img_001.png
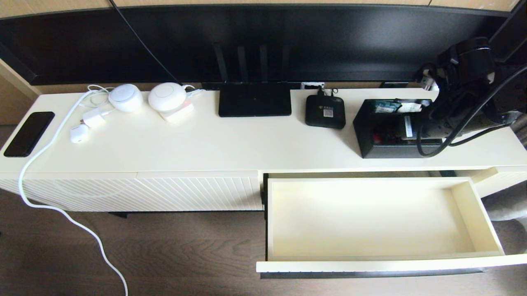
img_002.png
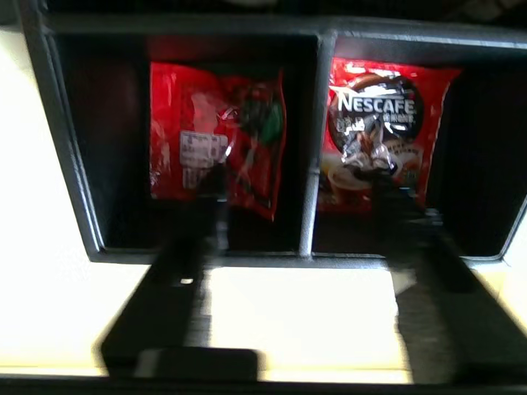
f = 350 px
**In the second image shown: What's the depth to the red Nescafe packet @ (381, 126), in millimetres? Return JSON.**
{"answer_mm": 147}

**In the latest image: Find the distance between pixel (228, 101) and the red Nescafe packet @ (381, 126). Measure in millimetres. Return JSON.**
{"answer_mm": 64}

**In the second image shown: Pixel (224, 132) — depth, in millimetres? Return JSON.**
{"answer_mm": 145}

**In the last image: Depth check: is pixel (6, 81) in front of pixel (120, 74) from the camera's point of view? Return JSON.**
{"answer": false}

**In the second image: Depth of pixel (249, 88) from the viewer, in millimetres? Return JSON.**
{"answer_mm": 141}

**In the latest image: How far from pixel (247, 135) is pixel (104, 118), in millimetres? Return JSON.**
{"answer_mm": 53}

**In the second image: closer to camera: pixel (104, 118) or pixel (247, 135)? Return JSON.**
{"answer": "pixel (104, 118)"}

